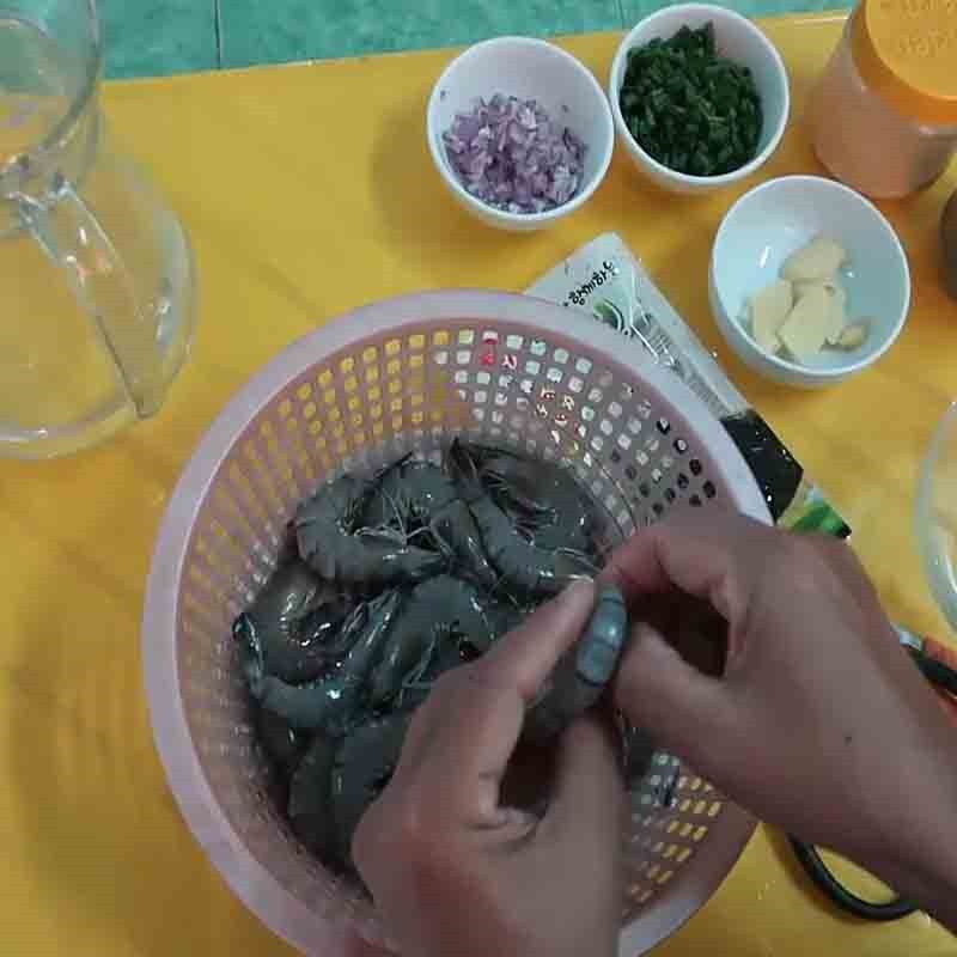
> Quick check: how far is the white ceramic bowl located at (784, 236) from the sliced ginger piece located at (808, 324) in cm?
Approx. 6.0 cm.
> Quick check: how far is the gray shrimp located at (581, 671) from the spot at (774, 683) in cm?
Approx. 8.0 cm.
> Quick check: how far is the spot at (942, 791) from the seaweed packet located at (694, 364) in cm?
Approx. 34.4 cm.
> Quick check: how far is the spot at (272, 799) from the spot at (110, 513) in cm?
Approx. 16.9 cm.
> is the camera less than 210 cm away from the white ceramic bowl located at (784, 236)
Yes.
